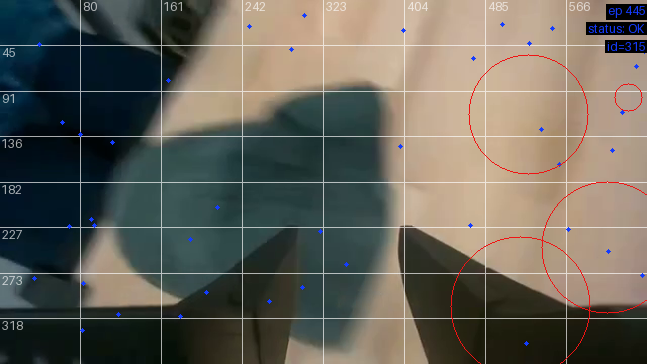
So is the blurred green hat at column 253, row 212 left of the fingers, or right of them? left
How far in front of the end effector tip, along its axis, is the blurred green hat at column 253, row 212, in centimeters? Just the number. 13.7
